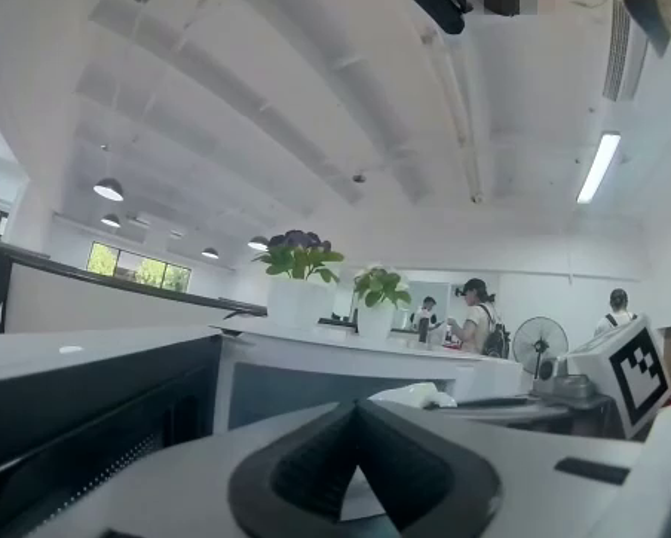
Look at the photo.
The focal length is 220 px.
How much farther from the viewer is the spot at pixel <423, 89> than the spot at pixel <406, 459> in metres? Just about 2.02 meters.
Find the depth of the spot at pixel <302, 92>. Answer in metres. About 2.54 meters.
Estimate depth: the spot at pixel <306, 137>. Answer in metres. Approximately 3.35 meters.
